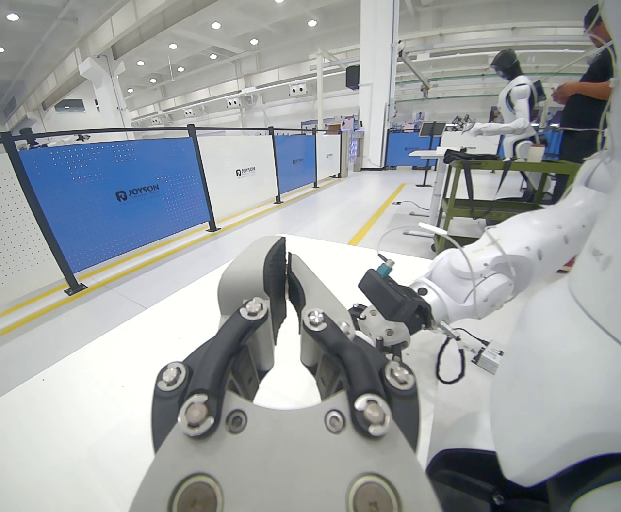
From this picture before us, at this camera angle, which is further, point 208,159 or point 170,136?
point 208,159

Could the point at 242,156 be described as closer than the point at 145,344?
No

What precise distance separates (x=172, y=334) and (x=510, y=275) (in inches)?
22.96

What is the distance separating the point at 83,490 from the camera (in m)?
0.23

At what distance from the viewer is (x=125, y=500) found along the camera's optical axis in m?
0.23

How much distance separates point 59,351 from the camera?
1.19 metres

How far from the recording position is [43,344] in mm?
1228

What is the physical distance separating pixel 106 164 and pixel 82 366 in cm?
201.2

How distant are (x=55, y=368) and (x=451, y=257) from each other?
711 millimetres

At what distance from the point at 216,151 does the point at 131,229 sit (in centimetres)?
130.6

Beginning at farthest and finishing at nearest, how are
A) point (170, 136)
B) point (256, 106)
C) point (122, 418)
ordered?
point (256, 106) > point (170, 136) > point (122, 418)

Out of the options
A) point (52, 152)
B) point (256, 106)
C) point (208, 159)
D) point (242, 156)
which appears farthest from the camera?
point (256, 106)

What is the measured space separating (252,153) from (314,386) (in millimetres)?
3319

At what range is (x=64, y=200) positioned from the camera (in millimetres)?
1588

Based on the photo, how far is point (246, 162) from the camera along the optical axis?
122.64 inches

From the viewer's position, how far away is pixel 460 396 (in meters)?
0.90

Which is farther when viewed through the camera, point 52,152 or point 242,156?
point 242,156

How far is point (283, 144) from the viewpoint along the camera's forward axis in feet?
12.16

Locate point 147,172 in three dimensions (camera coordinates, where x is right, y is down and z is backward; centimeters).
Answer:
(-132.9, -78.8, -206.4)

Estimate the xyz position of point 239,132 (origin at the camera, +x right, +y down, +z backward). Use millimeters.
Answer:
(-744, -1747, -3168)

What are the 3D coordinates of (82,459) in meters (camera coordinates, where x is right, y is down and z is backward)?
(-0.269, 0.257, -0.261)

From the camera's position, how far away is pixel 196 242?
2419 mm

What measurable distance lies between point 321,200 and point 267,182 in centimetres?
92.2
